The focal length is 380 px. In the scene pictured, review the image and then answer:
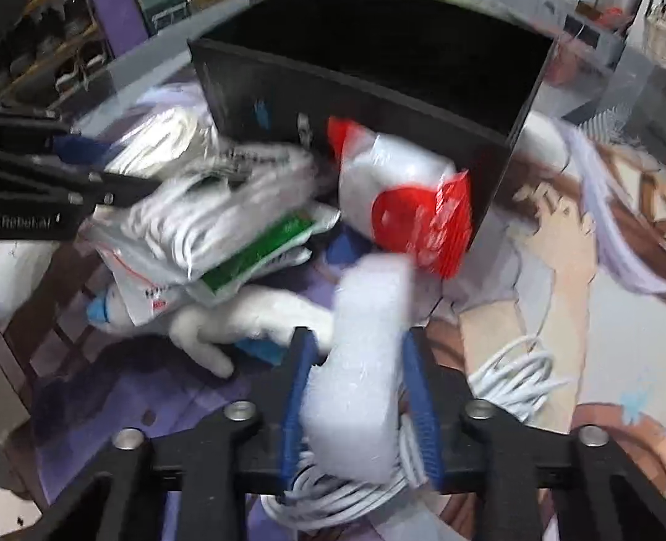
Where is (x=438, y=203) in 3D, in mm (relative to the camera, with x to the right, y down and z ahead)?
(39, -25, 135)

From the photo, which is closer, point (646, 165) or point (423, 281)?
point (423, 281)

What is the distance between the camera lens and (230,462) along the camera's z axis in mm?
65

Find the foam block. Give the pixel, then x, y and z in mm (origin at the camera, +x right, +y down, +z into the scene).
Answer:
[362, 361], at (8, 27, 111)

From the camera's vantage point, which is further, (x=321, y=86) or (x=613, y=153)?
(x=613, y=153)

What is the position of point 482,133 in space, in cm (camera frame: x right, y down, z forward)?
(5.3, -4.9, 12.2)

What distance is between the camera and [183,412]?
0.155 meters

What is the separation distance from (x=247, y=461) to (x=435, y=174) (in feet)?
0.381

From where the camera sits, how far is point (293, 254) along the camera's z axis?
170mm

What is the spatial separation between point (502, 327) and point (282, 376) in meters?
0.115

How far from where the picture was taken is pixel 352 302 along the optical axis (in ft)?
0.422

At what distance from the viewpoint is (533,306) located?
16.8cm

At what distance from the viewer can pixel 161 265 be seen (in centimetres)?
13.8

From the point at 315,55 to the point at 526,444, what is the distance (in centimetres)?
27.8

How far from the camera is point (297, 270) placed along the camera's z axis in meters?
0.185

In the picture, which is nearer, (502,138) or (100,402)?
(502,138)

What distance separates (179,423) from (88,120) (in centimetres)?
31.9

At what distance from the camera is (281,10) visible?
0.209 metres
